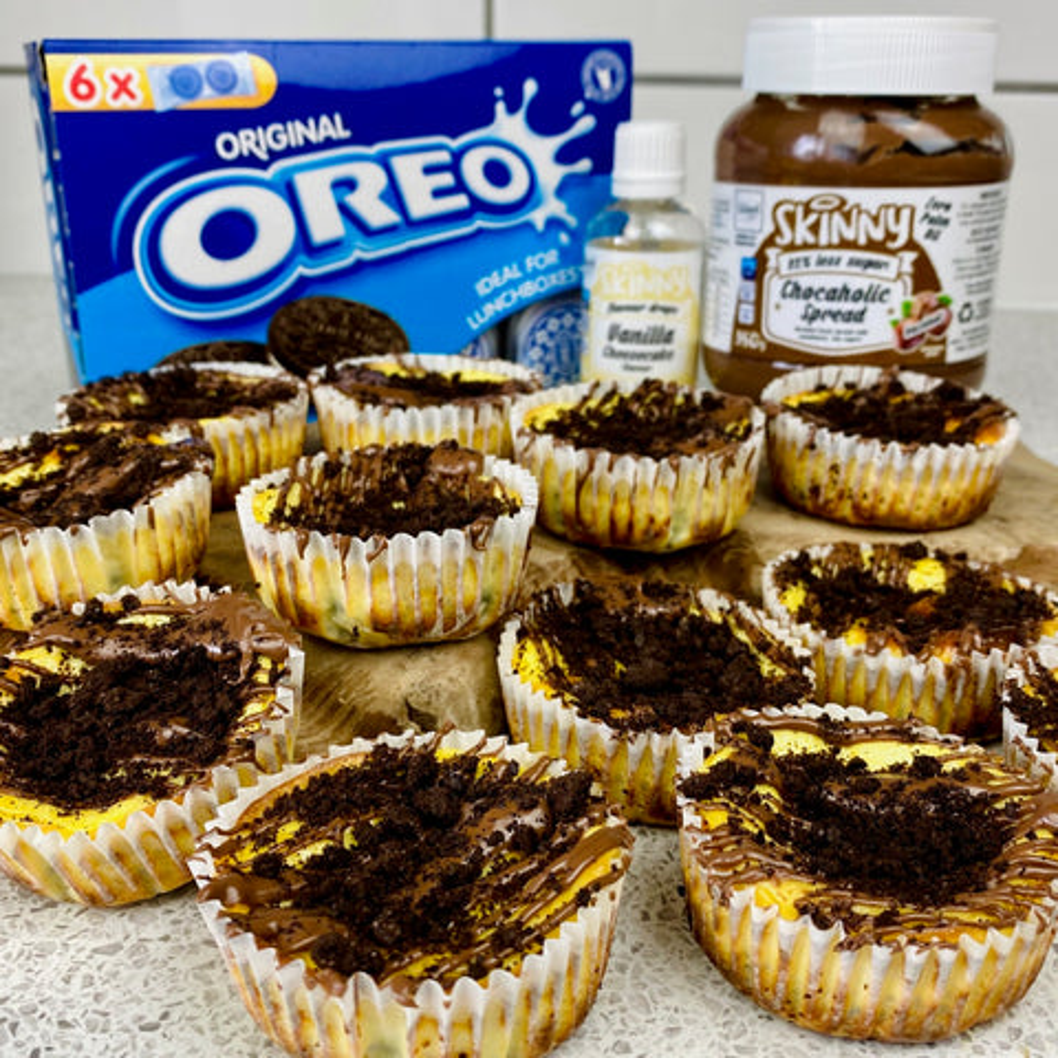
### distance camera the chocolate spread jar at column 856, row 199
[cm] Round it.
49

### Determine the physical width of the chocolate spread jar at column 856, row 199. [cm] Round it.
8

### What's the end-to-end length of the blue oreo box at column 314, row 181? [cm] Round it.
17

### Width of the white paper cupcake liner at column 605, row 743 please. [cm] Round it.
7

